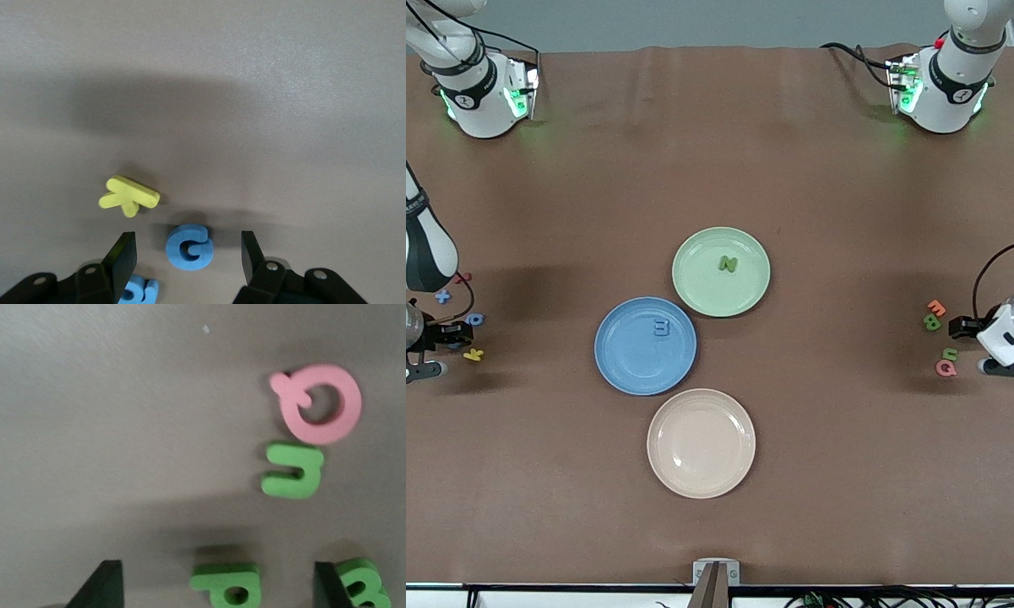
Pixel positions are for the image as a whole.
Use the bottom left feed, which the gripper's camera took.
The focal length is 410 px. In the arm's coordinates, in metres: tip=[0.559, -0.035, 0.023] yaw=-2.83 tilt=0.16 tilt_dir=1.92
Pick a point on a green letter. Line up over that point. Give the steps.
Green letter: at (230, 587)
Where the gripper would land: (220, 553)
Error right in the image ≈ 0.005 m
Error up in the image ≈ -0.017 m
Image right, in the arm's axes = (cos(yaw), sin(yaw)) = (cos(-2.83), sin(-2.83)) = (-0.952, -0.307)
Image up, in the arm's axes = (-sin(yaw), cos(yaw)) = (0.307, -0.952)
Move = error right · image right + error up · image up = 0.005 · (-0.952, -0.307) + (-0.017) · (0.307, -0.952) = (-0.010, 0.015) m
Target = tip + move = (0.559, -0.035) + (-0.010, 0.015) = (0.549, -0.020) m
Distance to move = √((-0.010)² + 0.015²) = 0.018 m
Lined up already (within 0.02 m)? 0.018 < 0.02, so yes
